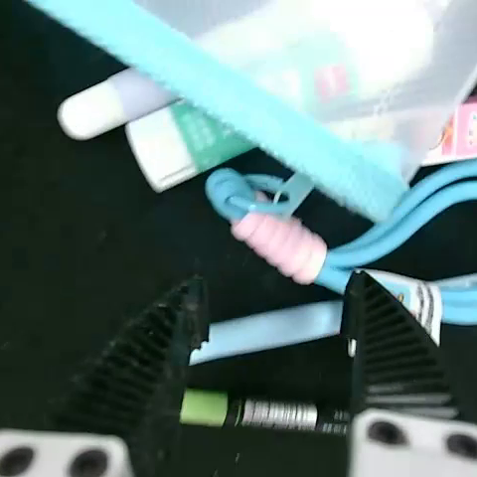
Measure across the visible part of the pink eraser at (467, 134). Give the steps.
Physical size ~ 1.7 cm
Opposite edges: (463, 103), (471, 158)
Size in the image = sqrt((471 - 463)**2 + (158 - 103)**2) = 56 px
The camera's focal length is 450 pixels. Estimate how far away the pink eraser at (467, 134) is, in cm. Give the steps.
Depth = focal length * physical size / size in the image = 450 * 1.7 / 56 = 13.7 cm
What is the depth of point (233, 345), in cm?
16.0
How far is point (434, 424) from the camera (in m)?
0.08
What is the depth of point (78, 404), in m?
0.09
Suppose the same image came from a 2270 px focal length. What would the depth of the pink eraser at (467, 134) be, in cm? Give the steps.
Depth = focal length * physical size / size in the image = 2270 * 1.7 / 56 = 68.9 cm
